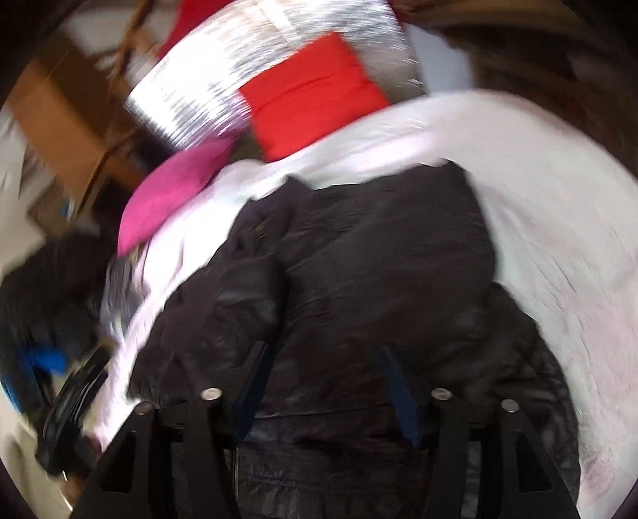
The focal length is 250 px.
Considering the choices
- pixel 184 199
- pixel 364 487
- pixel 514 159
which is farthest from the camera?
pixel 184 199

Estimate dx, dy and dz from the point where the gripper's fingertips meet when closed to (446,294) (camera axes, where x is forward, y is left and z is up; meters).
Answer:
(0.015, -0.079, 0.028)

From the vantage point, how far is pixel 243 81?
1.967 feet

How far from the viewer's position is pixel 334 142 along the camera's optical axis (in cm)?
46.0

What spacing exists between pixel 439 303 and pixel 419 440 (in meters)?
0.101

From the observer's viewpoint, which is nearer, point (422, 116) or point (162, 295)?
point (422, 116)

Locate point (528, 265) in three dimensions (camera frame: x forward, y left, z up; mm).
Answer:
(152, -172, 13)

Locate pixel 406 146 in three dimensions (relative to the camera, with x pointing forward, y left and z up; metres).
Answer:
(0.319, -0.128, 0.204)

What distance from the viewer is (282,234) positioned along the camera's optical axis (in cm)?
30.8

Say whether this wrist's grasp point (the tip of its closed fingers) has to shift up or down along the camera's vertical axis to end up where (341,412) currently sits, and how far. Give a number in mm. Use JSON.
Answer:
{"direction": "down", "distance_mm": 51}

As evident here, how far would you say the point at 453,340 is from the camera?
0.130 metres

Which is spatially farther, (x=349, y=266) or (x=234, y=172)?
(x=234, y=172)

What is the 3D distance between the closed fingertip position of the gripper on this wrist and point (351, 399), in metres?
0.049

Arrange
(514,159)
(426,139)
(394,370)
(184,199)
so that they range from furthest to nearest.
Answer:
(184,199)
(426,139)
(514,159)
(394,370)

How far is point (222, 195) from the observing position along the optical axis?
0.503 metres

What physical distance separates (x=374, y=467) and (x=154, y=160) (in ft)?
3.710

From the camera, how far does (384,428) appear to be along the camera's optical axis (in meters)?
0.130

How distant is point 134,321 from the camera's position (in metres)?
0.540

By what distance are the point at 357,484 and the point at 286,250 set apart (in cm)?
24.0

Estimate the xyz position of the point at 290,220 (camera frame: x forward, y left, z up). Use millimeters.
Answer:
(322, 44, 81)

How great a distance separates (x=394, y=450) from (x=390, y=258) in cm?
14.0

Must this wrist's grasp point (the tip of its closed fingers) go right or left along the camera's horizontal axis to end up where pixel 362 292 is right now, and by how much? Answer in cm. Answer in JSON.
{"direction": "right", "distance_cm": 3.0}

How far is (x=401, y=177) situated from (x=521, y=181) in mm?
144

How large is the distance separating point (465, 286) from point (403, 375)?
0.085m

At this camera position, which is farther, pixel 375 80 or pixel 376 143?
pixel 375 80

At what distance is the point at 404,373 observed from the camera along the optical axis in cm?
8.9

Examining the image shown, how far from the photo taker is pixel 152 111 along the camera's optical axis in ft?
1.988
